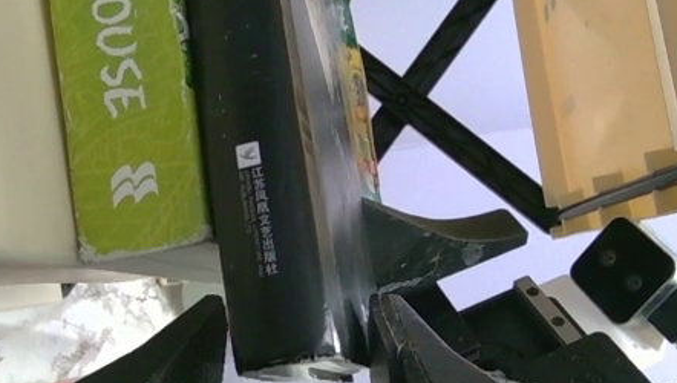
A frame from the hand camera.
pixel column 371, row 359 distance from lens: 0.136 m
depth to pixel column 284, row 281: 0.094 m
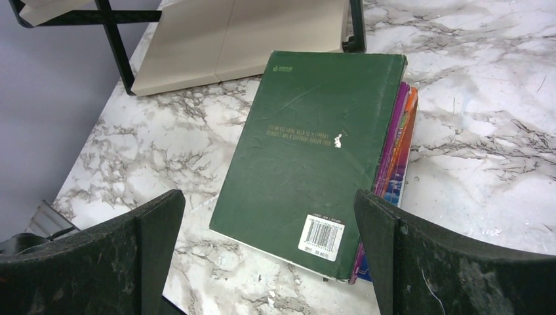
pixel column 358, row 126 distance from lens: 0.266 m
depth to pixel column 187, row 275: 0.424 m
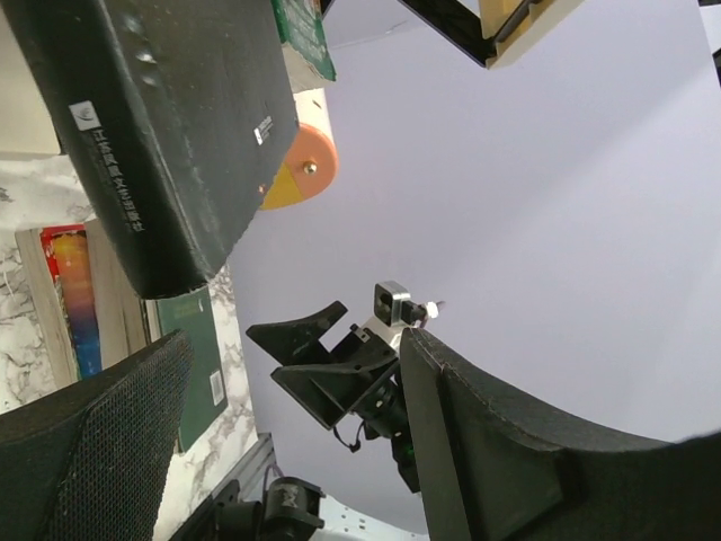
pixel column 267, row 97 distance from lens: 0.165 m
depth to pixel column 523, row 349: 0.943 m
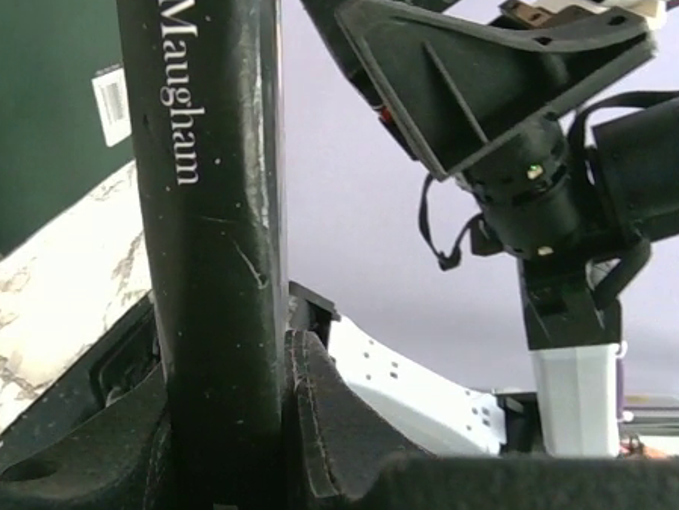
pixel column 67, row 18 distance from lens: 0.267 m
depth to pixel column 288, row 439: 0.094 m
